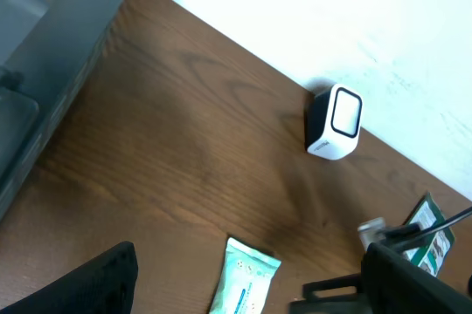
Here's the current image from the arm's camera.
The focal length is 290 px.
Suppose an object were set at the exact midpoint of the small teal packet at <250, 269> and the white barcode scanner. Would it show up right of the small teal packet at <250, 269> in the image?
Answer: yes
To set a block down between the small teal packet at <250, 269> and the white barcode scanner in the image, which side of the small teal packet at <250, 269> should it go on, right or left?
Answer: right
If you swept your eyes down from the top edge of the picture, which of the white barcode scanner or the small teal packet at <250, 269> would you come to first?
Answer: the white barcode scanner
